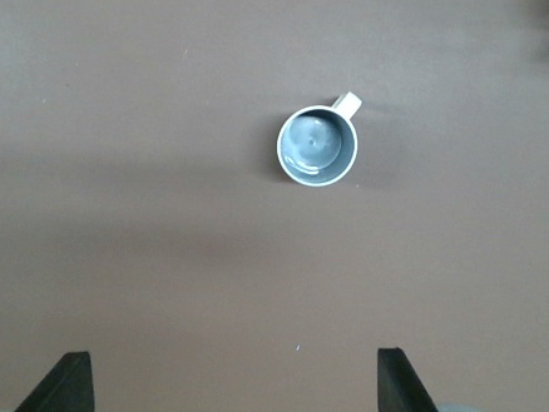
- the spot at pixel (365, 257) range from camera: 0.618 meters
- direct distance the spot at pixel (258, 80)–the spot at pixel (1, 73): 0.320 meters
- sensor-to-spot at pixel (282, 138) distance: 0.538 meters
- true distance the spot at pixel (208, 187) to the spot at pixel (395, 279): 0.264 meters
- front-most of the spot at pixel (82, 372), the spot at pixel (1, 73): The spot at pixel (82, 372)
- estimated depth of the spot at pixel (208, 187): 0.607 meters
- distance from camera to the spot at pixel (258, 80): 0.580 meters
